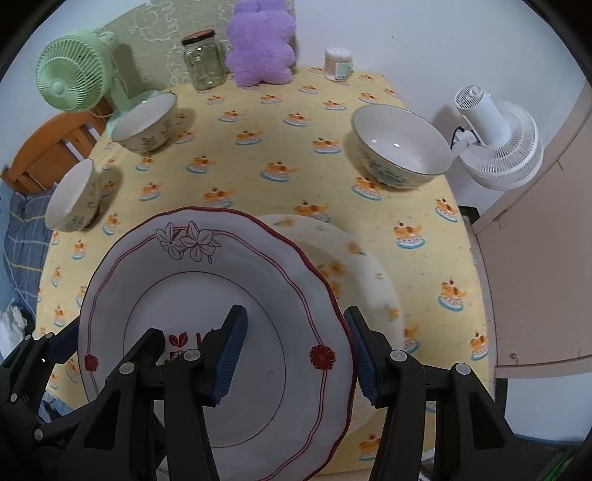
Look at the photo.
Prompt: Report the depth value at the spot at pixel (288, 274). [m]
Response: Its depth is about 0.108 meters.

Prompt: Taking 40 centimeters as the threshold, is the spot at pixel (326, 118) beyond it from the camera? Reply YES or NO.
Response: NO

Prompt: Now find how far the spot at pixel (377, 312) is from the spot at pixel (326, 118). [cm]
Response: About 30.4 centimeters apart.

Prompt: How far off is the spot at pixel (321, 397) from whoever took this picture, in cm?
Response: That's 8.8 centimeters.

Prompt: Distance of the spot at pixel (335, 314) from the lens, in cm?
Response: Around 9.5 centimeters.

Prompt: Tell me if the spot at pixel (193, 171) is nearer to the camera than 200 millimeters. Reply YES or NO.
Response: NO

